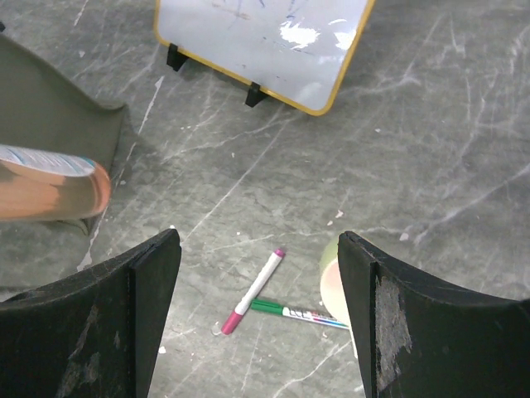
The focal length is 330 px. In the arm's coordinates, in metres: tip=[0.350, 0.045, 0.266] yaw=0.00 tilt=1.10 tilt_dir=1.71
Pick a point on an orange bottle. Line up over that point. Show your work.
Orange bottle: at (45, 186)
Going straight down, the gripper lands at: (323, 252)
Gap right in the image ≈ -0.180 m
Gap up in the image ≈ 0.041 m
Image right, in the arm's axes = (cos(yaw), sin(yaw)) = (cos(0.00), sin(0.00)) = (1.000, 0.000)
Image up, in the arm's axes = (-sin(yaw), cos(yaw)) = (0.000, 1.000)
Move = gap right × image right + gap up × image up = -0.180 × (1.000, 0.000) + 0.041 × (0.000, 1.000) = (-0.180, 0.041) m
Goal = tip + move = (0.350, 0.045) + (-0.180, 0.041) = (0.170, 0.086) m
Distance to move = √((-0.180)² + 0.041²) = 0.185 m
Lined up before moving (within 0.02 m)? 0.185 ≥ 0.02, so no
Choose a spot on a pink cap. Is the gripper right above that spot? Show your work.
Pink cap: at (233, 321)
Going straight down, the gripper lands at: (323, 252)
Gap right in the image ≈ -0.110 m
Gap up in the image ≈ -0.083 m
Image right, in the arm's axes = (cos(yaw), sin(yaw)) = (cos(0.00), sin(0.00)) = (1.000, 0.000)
Image up, in the arm's axes = (-sin(yaw), cos(yaw)) = (0.000, 1.000)
Move = gap right × image right + gap up × image up = -0.110 × (1.000, 0.000) + (-0.083) × (0.000, 1.000) = (-0.110, -0.083) m
Goal = tip + move = (0.350, 0.045) + (-0.110, -0.083) = (0.240, -0.038) m
Distance to move = √((-0.110)² + (-0.083)²) = 0.138 m
Lined up (within 0.02 m)? 0.138 ≥ 0.02, so no
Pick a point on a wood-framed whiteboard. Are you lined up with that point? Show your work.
Wood-framed whiteboard: at (291, 47)
Going straight down, the gripper lands at: (323, 252)
Gap right in the image ≈ -0.025 m
Gap up in the image ≈ 0.240 m
Image right, in the arm's axes = (cos(yaw), sin(yaw)) = (cos(0.00), sin(0.00)) = (1.000, 0.000)
Image up, in the arm's axes = (-sin(yaw), cos(yaw)) = (0.000, 1.000)
Move = gap right × image right + gap up × image up = -0.025 × (1.000, 0.000) + 0.240 × (0.000, 1.000) = (-0.025, 0.240) m
Goal = tip + move = (0.350, 0.045) + (-0.025, 0.240) = (0.325, 0.285) m
Distance to move = √((-0.025)² + 0.240²) = 0.241 m
Lined up (within 0.02 m)? 0.241 ≥ 0.02, so no
